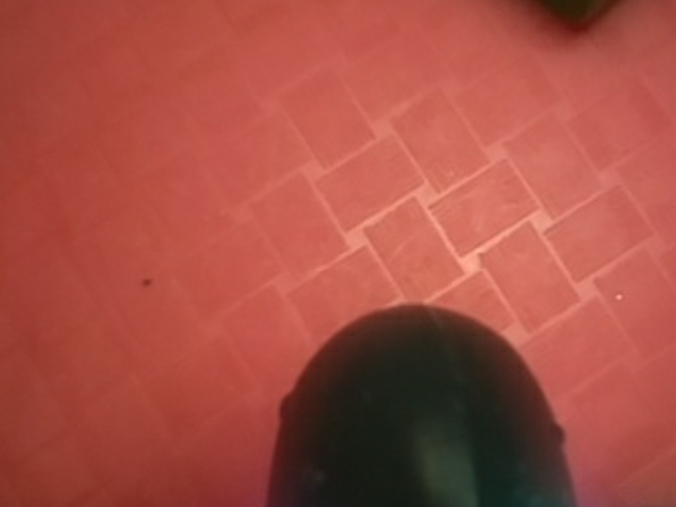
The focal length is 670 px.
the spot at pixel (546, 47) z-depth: 84 millimeters
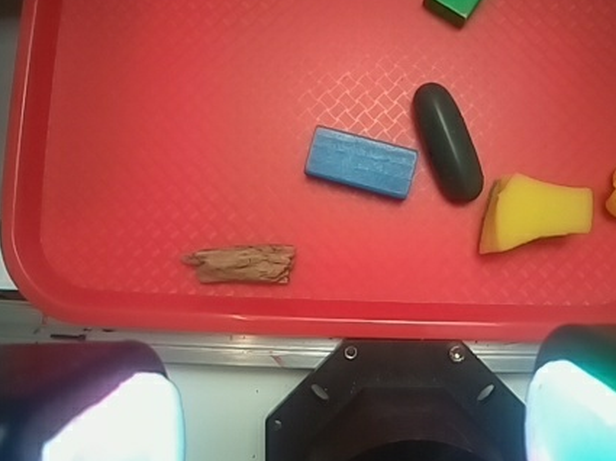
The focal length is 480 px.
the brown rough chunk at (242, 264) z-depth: 287 millimeters
